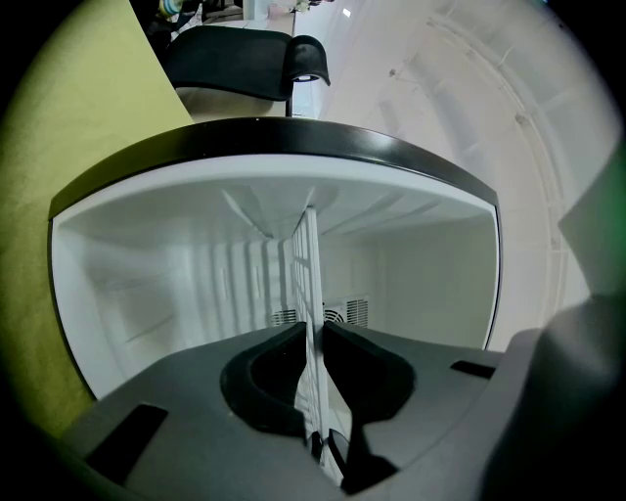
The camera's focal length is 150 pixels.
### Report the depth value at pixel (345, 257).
278 mm

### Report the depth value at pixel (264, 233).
174 mm

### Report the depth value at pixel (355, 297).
282 mm

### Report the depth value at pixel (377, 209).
116 mm

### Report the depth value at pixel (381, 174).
63 mm

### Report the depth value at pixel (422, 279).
194 mm

